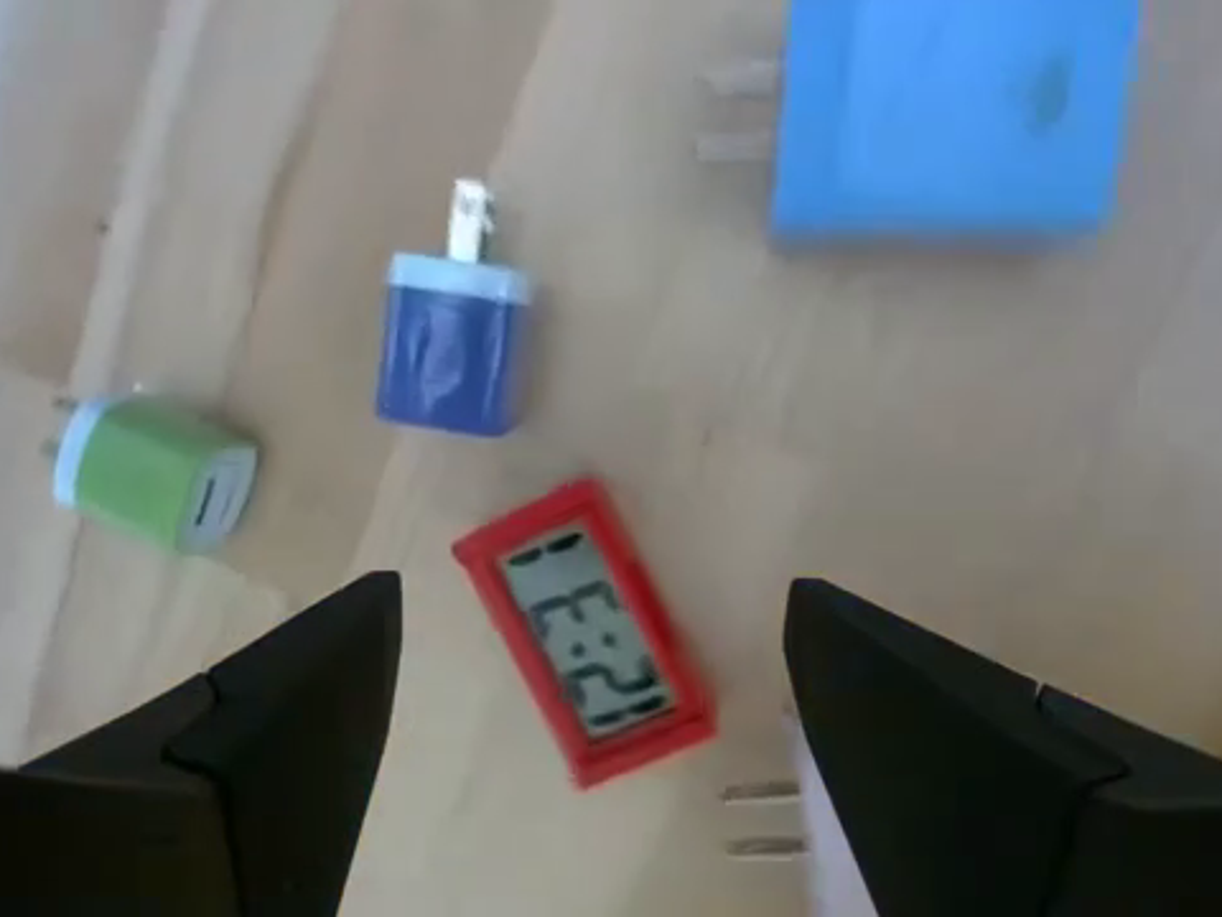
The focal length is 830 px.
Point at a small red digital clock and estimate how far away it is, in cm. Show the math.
Pixel: (553, 564)
Opposite edges: (521, 507), (652, 760)
Apparent span = sqrt((652 - 521)^2 + (760 - 507)^2) = 285 px
True span ≈ 6.2 cm
Depth = focal length * true span / apparent span = 830 * 6.2 / 285 = 18.1 cm
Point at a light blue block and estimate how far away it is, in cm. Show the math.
Pixel: (955, 98)
Opposite edges: (782, 119), (1126, 119)
Apparent span = 1126 - 782 = 344 px
True span ≈ 5.6 cm
Depth = focal length * true span / apparent span = 830 * 5.6 / 344 = 13.5 cm
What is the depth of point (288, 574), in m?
0.21
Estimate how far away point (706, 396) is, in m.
0.18
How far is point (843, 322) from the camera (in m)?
0.18
